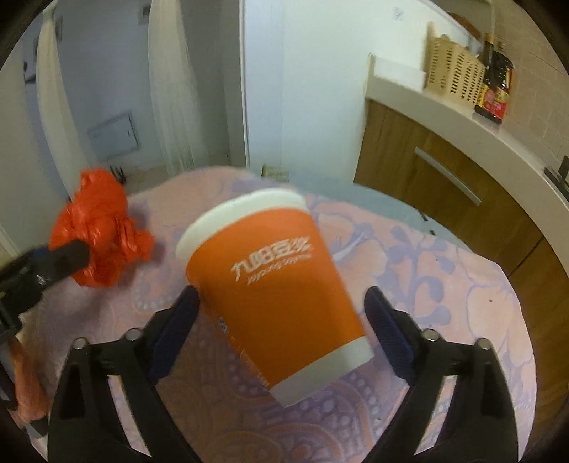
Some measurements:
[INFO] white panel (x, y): <302, 89>
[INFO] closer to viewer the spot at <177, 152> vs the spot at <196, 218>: spot at <196, 218>
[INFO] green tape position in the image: not visible
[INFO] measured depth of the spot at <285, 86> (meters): 0.304
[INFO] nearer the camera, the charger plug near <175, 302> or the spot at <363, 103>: no charger plug in view
